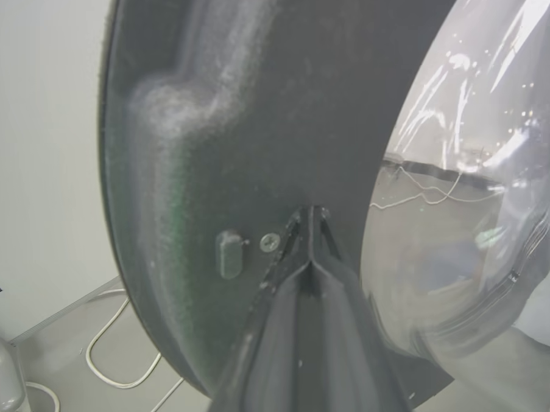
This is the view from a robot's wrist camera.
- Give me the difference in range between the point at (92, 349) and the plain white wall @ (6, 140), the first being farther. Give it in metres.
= 0.174
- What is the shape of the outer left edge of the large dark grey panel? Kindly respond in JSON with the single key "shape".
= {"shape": "curved"}
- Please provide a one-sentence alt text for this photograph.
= A close view of a dark grey curved panel beside a clear, glossy transparent surface, with a pale cable on the floor below.
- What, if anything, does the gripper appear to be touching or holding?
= Possibly the dark grey panel; contact is unclear.
